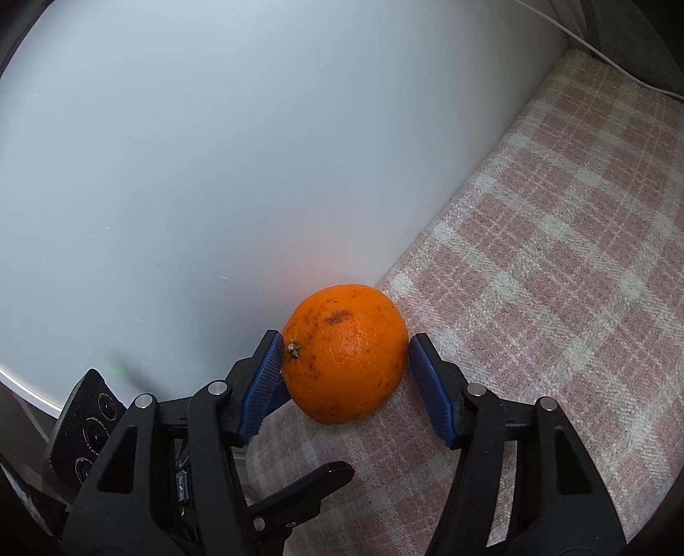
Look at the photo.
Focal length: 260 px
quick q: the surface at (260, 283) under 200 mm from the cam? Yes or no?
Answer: yes
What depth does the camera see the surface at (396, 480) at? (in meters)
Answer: 0.074 m
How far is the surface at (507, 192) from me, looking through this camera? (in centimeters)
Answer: 9.2 cm
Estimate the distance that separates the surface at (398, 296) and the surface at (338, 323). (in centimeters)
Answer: 3.3 cm
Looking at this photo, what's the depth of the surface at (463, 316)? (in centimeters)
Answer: 9.0 cm
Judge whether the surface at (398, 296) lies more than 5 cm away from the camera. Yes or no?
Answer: yes
